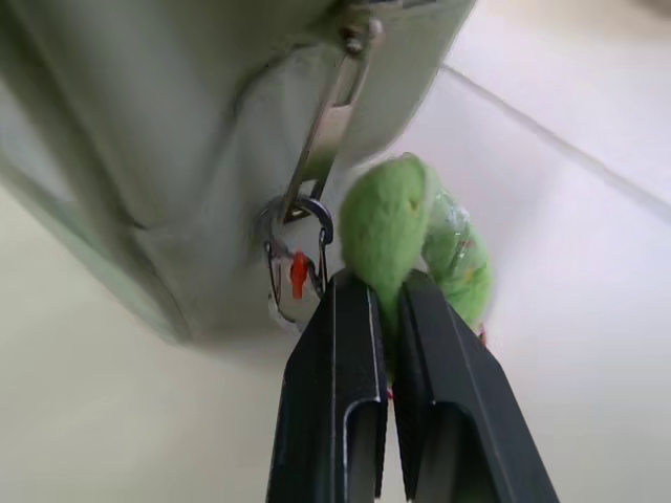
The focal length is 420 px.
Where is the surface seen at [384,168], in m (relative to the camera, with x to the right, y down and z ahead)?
(0.010, -0.015, 0.077)

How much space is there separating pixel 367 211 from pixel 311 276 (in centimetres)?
2.6

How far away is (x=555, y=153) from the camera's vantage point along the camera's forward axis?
0.181 meters

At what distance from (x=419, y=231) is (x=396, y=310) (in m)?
0.015

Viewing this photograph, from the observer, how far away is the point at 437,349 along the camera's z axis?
0.065 meters

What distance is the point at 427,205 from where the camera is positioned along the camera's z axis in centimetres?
7.8

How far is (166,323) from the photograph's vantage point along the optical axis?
10.4 centimetres

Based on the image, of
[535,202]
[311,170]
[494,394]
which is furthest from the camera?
[535,202]

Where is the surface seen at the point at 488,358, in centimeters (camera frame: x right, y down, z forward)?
(2.5, 1.7, 6.6)

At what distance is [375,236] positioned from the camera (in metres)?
0.075

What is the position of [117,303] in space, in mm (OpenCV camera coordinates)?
(-54, 13, 105)

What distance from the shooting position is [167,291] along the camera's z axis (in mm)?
104

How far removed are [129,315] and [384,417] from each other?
7.4 cm

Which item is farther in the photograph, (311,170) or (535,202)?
(535,202)

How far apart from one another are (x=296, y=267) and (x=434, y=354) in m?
0.039

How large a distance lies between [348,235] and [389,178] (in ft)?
0.042

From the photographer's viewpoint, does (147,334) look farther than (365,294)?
Yes

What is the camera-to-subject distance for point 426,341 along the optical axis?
0.066 m

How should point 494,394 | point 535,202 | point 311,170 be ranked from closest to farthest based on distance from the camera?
1. point 494,394
2. point 311,170
3. point 535,202

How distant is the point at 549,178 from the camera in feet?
0.570

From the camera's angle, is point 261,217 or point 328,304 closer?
point 328,304

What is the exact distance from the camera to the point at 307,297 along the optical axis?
9.7 cm
